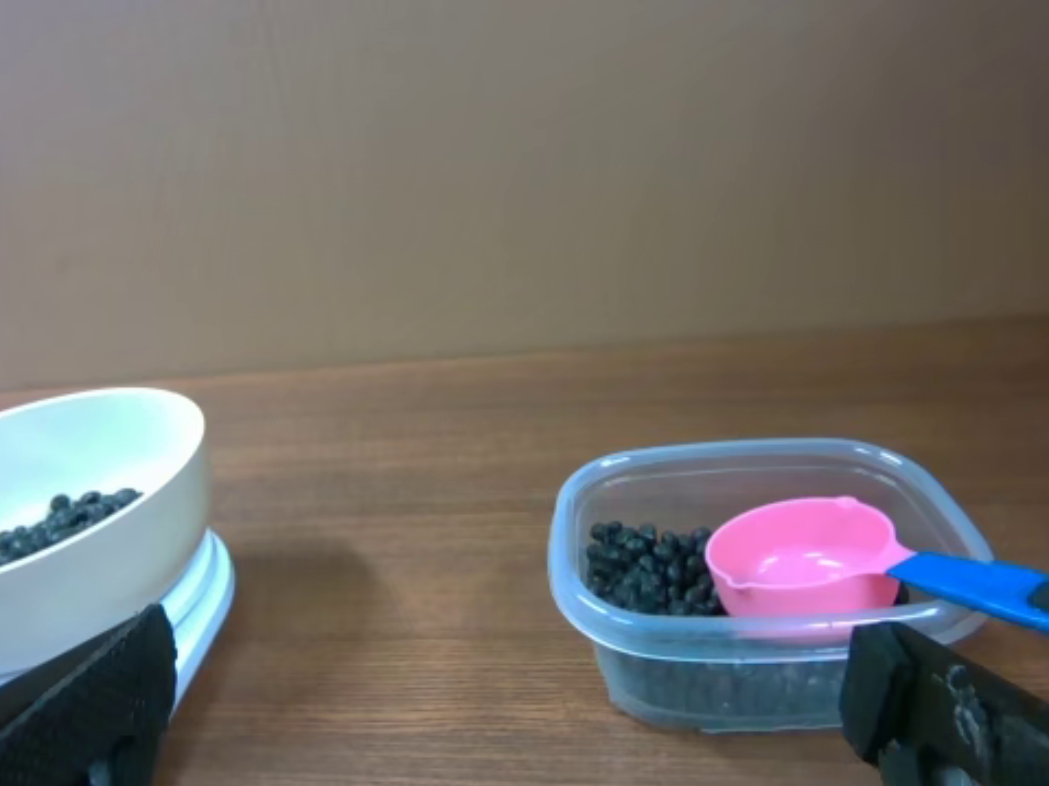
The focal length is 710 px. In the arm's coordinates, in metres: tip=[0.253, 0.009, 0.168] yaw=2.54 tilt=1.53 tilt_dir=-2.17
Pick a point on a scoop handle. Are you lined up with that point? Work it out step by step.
Scoop handle: pixel (1032, 592)
Spot straight below the gripper: below the picture
Error right in the picture ≈ 0.143 m
Error up in the picture ≈ 0.091 m
Picture right, in the arm's axes = (cos(yaw), sin(yaw)) = (cos(2.54), sin(2.54)) = (-0.824, 0.566)
Picture up, in the arm's axes = (-sin(yaw), cos(yaw)) = (-0.566, -0.824)
Move = error right × picture right + error up × picture up = 0.143 × (-0.824, 0.566) + 0.091 × (-0.566, -0.824) = (-0.169, 0.006) m
Goal = tip + move = (0.253, 0.009) + (-0.169, 0.006) = (0.084, 0.015) m
Length of the move = √((-0.169)² + 0.006²) = 0.169 m
Lined up (within 0.02 m)? 0.169 ≥ 0.02, so no
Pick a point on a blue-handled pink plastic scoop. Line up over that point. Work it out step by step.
Blue-handled pink plastic scoop: pixel (807, 557)
Spot straight below the gripper: below the picture
Error right in the picture ≈ 0.105 m
Error up in the picture ≈ 0.163 m
Picture right, in the arm's axes = (cos(yaw), sin(yaw)) = (cos(2.54), sin(2.54)) = (-0.824, 0.566)
Picture up, in the arm's axes = (-sin(yaw), cos(yaw)) = (-0.566, -0.824)
Move = error right × picture right + error up × picture up = 0.105 × (-0.824, 0.566) + 0.163 × (-0.566, -0.824) = (-0.179, -0.075) m
Goal = tip + move = (0.253, 0.009) + (-0.179, -0.075) = (0.074, -0.066) m
Length of the move = √((-0.179)² + (-0.075)²) = 0.194 m
Lined up before moving (within 0.02 m)? 0.194 ≥ 0.02, so no
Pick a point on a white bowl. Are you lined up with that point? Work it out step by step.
White bowl: pixel (112, 438)
Spot straight below the gripper: below the picture
Error right in the picture ≈ -0.241 m
Error up in the picture ≈ 0.271 m
Picture right, in the arm's axes = (cos(yaw), sin(yaw)) = (cos(2.54), sin(2.54)) = (-0.824, 0.566)
Picture up, in the arm's axes = (-sin(yaw), cos(yaw)) = (-0.566, -0.824)
Move = error right × picture right + error up × picture up = -0.241 × (-0.824, 0.566) + 0.271 × (-0.566, -0.824) = (0.045, -0.360) m
Goal = tip + move = (0.253, 0.009) + (0.045, -0.360) = (0.298, -0.351) m
Length of the move = √(0.045² + (-0.360)²) = 0.363 m
Lined up (within 0.02 m)? 0.363 ≥ 0.02, so no
